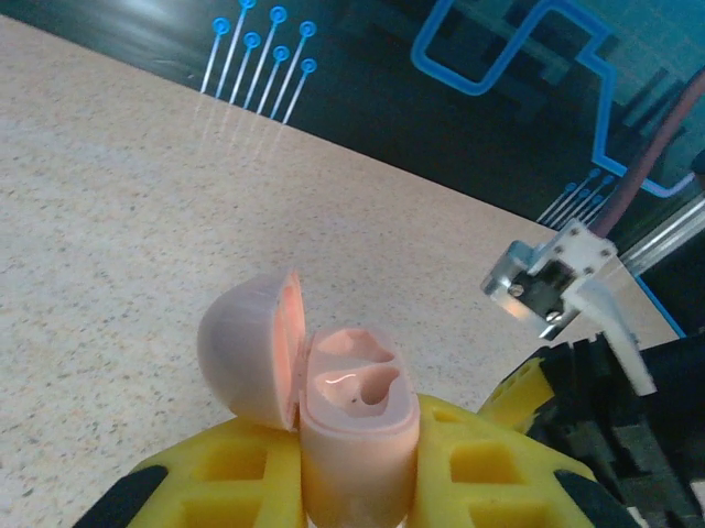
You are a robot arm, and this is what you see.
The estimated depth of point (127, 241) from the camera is 13 inches.
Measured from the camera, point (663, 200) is 32 inches away.
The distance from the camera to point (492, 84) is 23 inches.
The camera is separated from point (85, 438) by 9 inches.
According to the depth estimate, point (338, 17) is 20 inches from the camera.
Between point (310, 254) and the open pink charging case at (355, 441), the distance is 15 inches.
